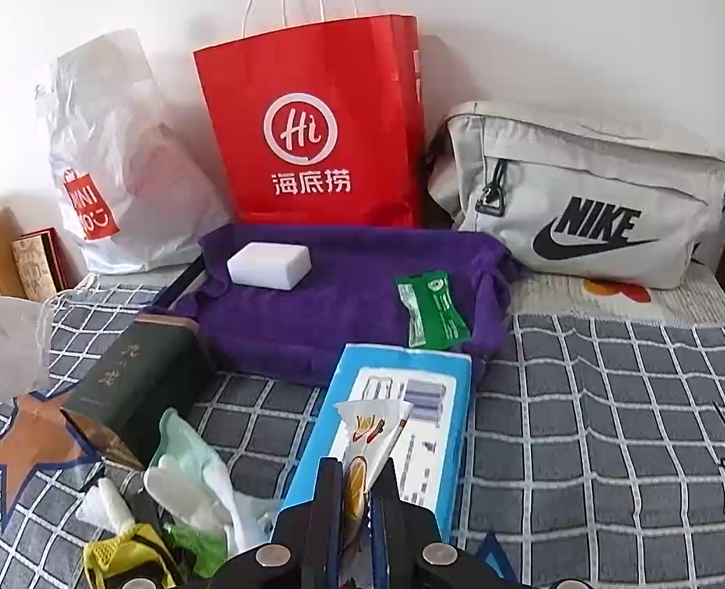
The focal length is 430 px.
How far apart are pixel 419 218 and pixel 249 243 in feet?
0.663

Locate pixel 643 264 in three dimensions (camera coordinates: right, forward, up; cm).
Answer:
(31.0, 40.6, 4.5)

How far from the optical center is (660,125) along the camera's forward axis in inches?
17.63

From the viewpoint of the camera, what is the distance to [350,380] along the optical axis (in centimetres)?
27.6

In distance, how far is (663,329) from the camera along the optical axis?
36.4 cm

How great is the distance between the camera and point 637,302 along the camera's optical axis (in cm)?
40.3

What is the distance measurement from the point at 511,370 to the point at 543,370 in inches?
1.11

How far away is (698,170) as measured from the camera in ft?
1.173

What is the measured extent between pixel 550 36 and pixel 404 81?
0.694 ft

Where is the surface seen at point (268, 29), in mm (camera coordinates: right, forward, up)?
(-121, 492, 362)

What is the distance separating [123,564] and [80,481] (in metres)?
0.140

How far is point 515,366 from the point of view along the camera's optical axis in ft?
1.143

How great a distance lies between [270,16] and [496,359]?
50.6 centimetres

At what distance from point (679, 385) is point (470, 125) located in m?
0.330

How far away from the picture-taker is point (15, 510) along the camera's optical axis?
0.830 ft

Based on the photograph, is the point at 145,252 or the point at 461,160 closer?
the point at 461,160

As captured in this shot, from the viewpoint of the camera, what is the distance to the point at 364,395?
0.263 meters

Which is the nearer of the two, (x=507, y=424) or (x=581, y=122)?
(x=507, y=424)

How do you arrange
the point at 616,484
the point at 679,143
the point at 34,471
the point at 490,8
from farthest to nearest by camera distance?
1. the point at 490,8
2. the point at 679,143
3. the point at 34,471
4. the point at 616,484

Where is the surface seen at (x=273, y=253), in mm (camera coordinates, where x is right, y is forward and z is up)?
(-98, 474, 47)

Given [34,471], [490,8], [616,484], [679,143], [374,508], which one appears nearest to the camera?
[374,508]

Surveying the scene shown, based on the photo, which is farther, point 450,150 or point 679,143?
point 450,150

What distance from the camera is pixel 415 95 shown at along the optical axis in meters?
0.459
